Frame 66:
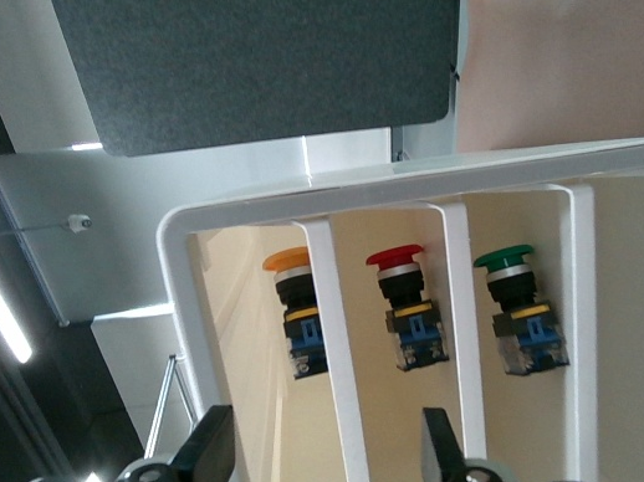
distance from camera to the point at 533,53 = 43.5 cm
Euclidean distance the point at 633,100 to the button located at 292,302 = 26.4 cm
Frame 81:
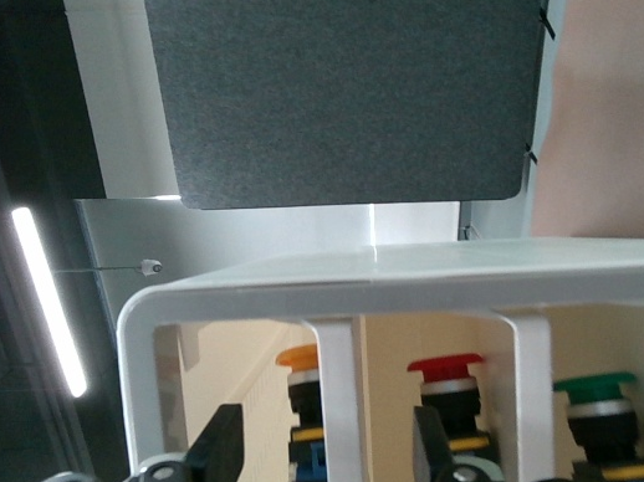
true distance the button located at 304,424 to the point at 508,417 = 9.1 cm
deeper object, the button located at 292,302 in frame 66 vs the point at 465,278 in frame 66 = the button located at 292,302 in frame 66
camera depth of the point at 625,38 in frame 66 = 31.5 cm
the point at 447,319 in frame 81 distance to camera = 23.1 cm
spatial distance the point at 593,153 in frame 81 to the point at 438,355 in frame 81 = 30.1 cm
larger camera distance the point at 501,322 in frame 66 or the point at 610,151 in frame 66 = the point at 501,322 in frame 66
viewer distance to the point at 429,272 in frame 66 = 29.7 cm
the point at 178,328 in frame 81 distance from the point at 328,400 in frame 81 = 5.9 cm
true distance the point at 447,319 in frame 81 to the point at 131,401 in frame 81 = 14.4 cm
